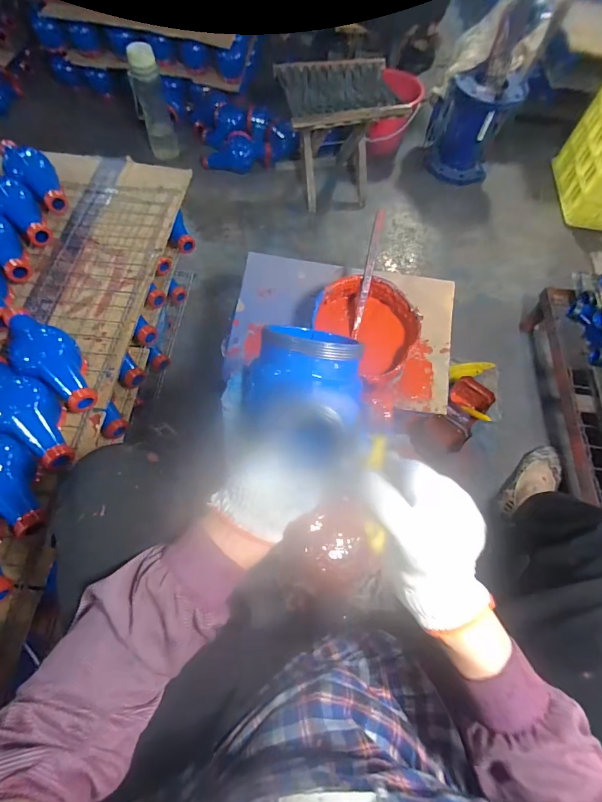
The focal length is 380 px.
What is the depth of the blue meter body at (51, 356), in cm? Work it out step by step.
Opposite edges: (7, 330), (96, 396)
Actual size ≈ 18.1 cm
Size in pixels = √((96 - 7)² + (396 - 330)²) = 111 px
Distance = focal length · actual size / size in pixels = 380 · 18.1 / 111 = 62.0 cm
